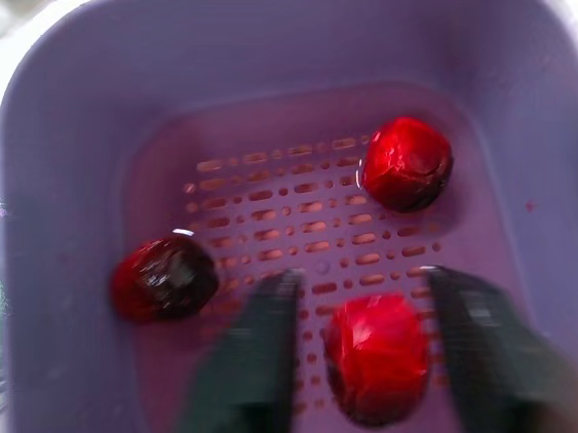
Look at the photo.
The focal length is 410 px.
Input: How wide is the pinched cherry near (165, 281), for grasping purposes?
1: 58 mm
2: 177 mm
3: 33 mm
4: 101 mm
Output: 3: 33 mm
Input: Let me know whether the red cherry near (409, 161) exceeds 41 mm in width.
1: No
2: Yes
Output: 1: No
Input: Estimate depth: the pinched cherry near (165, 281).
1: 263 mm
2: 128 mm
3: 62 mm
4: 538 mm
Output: 2: 128 mm
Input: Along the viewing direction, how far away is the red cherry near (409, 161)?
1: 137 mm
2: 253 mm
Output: 1: 137 mm
